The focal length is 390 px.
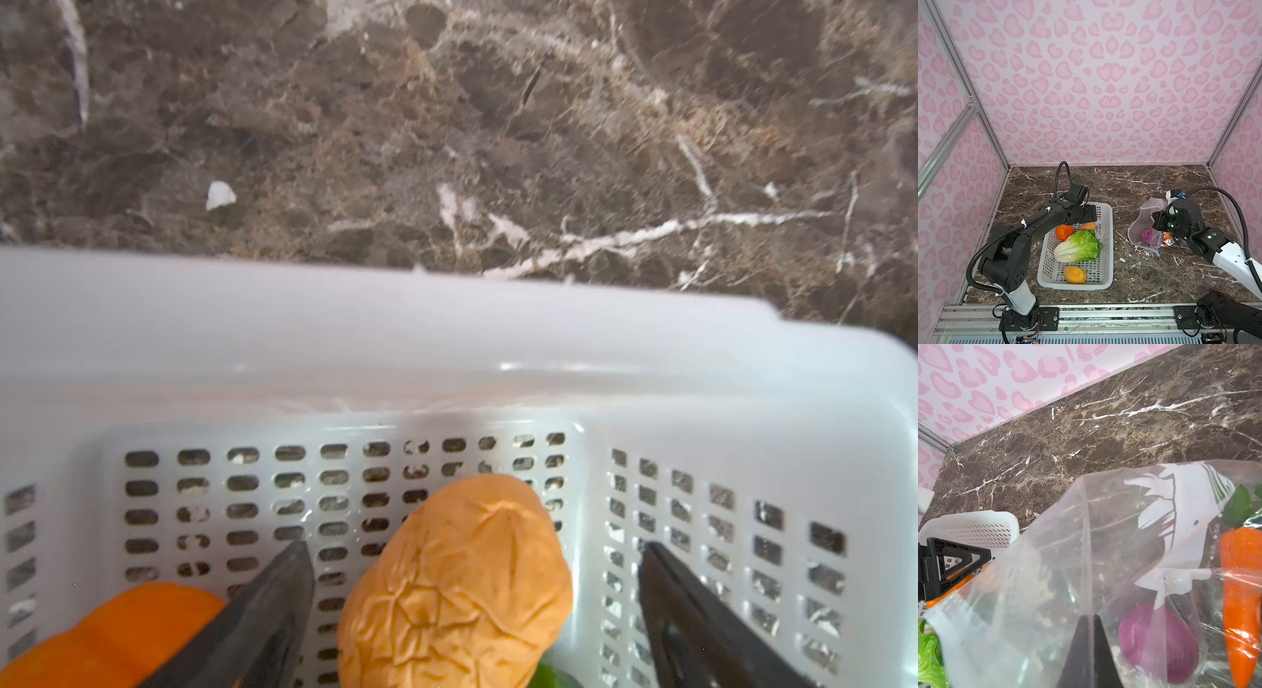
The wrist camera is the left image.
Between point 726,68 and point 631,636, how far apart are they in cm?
25.5

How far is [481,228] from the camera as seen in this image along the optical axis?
0.548 feet

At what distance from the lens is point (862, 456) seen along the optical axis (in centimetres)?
9.1

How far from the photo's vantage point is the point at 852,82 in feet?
0.693

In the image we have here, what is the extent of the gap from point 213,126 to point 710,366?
172mm

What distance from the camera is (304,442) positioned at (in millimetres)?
149

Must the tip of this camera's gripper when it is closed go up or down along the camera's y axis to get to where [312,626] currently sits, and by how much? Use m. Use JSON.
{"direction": "down", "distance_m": 0.054}

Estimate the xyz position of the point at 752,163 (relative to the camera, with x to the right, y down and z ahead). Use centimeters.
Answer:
(15.6, -9.0, 19.8)

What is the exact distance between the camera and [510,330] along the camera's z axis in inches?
2.47

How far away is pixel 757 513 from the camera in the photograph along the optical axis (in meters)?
0.116

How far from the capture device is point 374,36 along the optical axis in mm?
152

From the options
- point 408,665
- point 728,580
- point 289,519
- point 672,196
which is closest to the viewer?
point 408,665

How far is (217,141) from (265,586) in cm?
13.9

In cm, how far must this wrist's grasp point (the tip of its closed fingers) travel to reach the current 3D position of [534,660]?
3.8

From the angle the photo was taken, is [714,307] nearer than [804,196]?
Yes

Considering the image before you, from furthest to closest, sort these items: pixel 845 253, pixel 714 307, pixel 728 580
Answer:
pixel 845 253
pixel 728 580
pixel 714 307

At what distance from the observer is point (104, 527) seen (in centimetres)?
13.4

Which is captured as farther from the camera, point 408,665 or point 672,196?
point 672,196

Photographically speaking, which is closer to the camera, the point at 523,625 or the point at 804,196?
the point at 523,625

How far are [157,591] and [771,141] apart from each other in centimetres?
31.6

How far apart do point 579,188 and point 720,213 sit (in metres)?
0.083

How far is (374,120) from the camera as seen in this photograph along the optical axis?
0.154 m

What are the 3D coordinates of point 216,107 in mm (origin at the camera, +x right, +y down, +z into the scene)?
(-87, -80, 142)

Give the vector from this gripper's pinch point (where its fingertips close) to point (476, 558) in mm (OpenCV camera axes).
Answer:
(2, 5, 12)

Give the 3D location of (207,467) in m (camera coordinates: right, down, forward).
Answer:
(-0.090, 0.041, 0.142)

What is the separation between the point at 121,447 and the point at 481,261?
14.4 centimetres

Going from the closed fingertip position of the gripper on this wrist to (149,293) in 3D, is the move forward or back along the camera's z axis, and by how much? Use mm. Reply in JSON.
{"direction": "back", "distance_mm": 42}
